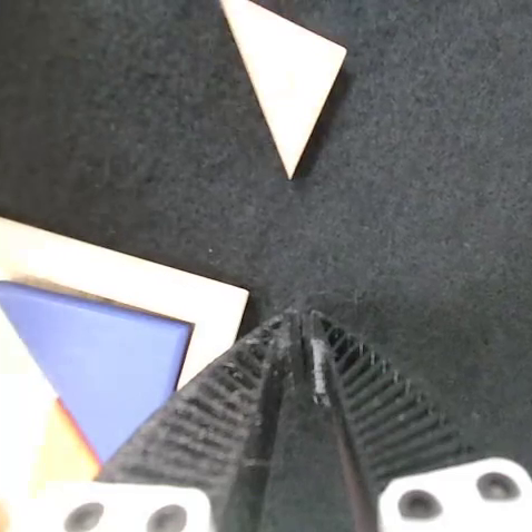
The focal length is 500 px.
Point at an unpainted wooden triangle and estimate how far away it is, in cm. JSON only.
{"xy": [284, 72], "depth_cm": 13.4}
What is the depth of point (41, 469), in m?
0.13
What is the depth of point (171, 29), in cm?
13.1
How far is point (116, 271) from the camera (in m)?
0.13
